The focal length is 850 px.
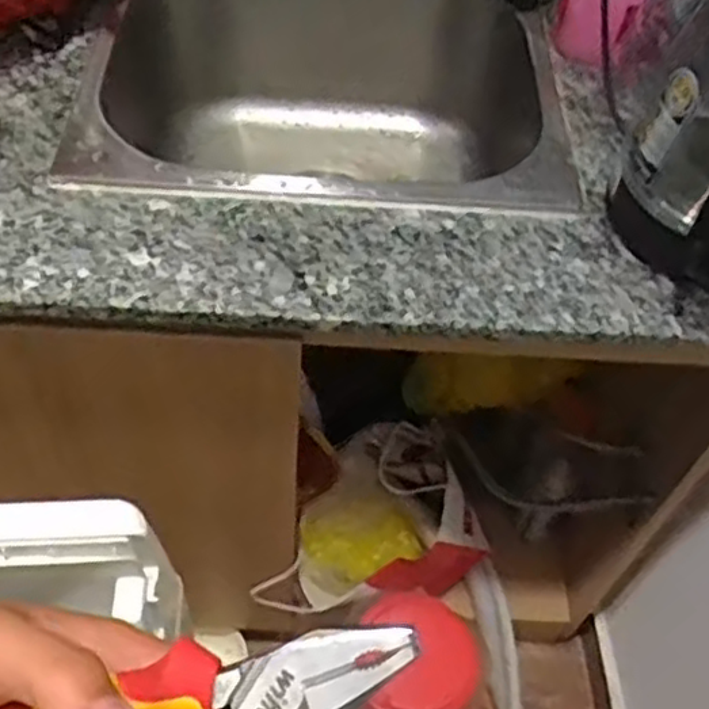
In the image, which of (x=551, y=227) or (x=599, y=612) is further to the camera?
(x=599, y=612)

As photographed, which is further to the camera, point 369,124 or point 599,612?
point 599,612

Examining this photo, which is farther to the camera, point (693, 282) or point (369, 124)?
point (369, 124)

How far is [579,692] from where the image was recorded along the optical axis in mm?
1265

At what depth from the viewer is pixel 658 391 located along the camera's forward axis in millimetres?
1046

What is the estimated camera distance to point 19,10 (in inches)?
28.74

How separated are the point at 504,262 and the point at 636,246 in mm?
114

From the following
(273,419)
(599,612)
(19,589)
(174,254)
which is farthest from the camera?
(599,612)

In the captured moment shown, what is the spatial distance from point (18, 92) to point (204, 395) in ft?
1.007

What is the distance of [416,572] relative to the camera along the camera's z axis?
3.826 ft

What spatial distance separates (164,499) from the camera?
96.7 centimetres

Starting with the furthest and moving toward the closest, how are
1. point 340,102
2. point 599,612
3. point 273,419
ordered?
point 599,612 → point 340,102 → point 273,419

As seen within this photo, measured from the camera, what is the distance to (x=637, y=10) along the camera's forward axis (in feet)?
2.435

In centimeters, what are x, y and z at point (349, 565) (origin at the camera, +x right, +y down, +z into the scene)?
(-0.6, 25.8, 104.9)

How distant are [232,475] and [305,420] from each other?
0.542 ft

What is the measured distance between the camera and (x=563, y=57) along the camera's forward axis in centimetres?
81.5

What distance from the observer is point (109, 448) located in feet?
2.847

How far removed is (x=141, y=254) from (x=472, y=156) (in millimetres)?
470

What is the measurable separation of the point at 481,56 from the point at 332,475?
524 mm

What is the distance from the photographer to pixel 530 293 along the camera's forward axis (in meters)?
0.633

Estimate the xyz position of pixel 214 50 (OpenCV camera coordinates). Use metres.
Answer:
(-0.157, -0.340, 0.943)

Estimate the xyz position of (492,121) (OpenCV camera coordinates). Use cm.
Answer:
(15.3, -25.8, 92.9)

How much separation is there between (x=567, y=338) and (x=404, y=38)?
1.545 feet
